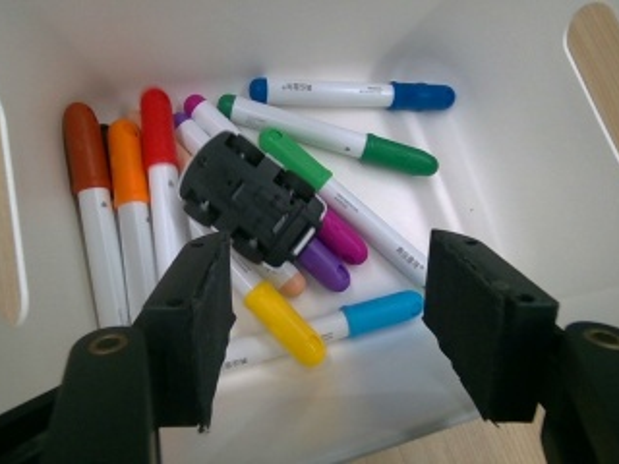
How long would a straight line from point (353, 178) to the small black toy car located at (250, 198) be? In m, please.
0.083
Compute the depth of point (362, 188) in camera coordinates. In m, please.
0.259
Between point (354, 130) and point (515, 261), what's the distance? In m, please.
0.126
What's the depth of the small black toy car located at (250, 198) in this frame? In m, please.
0.198
